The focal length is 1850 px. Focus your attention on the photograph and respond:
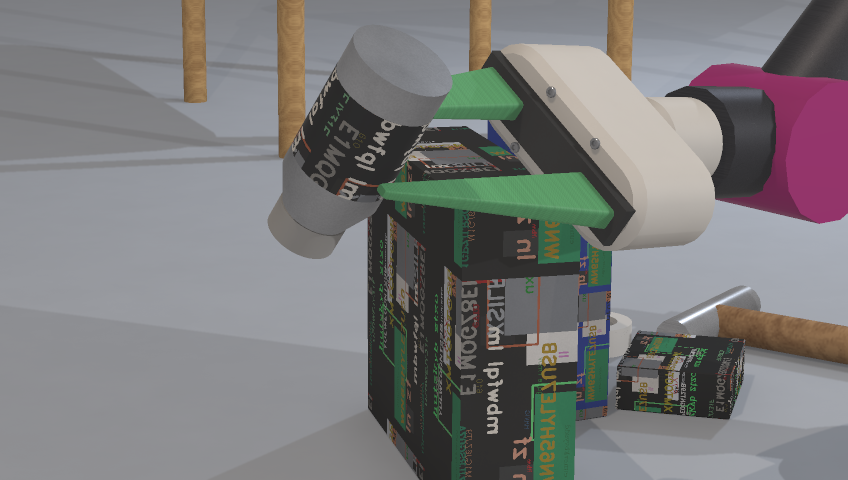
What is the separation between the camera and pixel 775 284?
1430 millimetres

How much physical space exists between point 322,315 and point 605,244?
56.7 cm

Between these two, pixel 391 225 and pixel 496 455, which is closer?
pixel 496 455

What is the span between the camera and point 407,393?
103.2cm

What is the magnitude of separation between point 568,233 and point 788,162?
0.371 feet

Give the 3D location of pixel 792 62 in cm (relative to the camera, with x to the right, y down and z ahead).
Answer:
(18.3, -8.8, 91.9)

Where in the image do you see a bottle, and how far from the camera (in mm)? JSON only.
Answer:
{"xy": [356, 137], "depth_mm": 705}

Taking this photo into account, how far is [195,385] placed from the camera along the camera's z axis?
3.862 feet

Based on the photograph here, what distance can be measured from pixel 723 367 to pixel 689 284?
30.6 centimetres

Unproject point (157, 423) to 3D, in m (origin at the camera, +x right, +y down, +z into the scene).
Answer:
(-0.159, 0.110, 1.106)

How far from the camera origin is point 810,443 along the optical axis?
3.539 feet

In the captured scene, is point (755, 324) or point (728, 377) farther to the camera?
point (755, 324)

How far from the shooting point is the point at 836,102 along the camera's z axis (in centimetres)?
89.9

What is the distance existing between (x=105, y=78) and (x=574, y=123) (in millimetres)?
1709

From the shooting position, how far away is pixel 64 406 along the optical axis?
44.70 inches

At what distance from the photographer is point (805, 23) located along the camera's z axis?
93.0 centimetres

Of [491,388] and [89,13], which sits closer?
[491,388]

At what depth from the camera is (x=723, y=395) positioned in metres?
1.115
